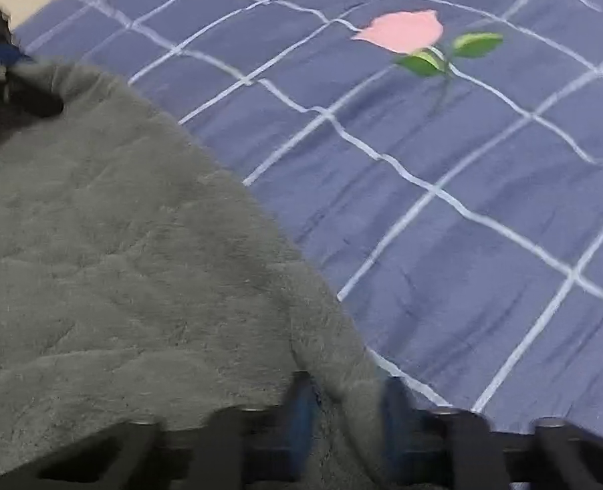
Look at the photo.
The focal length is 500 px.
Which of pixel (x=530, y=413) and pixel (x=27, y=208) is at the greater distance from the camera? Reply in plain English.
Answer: It's pixel (x=27, y=208).
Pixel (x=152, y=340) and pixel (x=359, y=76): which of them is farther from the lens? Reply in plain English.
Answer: Farther: pixel (x=359, y=76)
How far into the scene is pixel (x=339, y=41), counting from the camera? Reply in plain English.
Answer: The camera is 266 mm from pixel (x=339, y=41).
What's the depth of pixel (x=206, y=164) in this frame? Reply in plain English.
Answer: Around 194 mm.
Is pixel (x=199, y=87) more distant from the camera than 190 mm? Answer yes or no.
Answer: Yes
